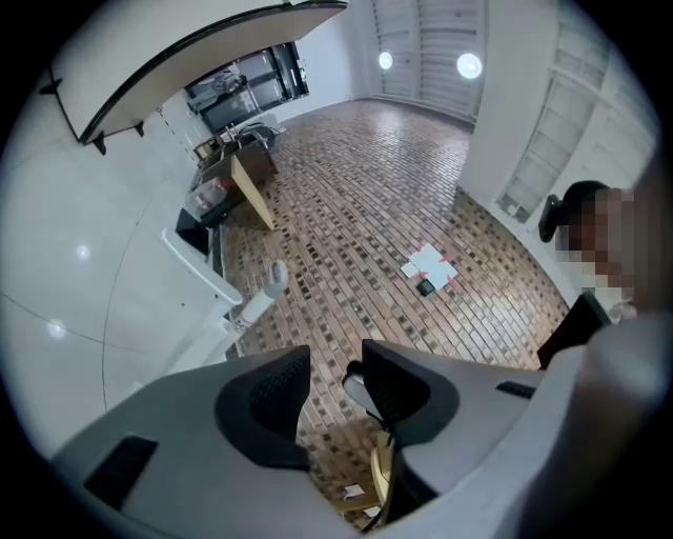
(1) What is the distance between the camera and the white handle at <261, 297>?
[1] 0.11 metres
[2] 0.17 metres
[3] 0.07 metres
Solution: [2]
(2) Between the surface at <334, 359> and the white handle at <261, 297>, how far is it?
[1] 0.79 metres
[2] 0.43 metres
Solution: [1]
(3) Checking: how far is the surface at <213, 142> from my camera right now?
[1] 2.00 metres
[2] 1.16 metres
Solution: [1]
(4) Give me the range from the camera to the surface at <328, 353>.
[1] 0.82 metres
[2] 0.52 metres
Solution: [1]
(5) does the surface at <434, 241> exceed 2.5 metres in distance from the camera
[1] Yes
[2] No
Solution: [2]
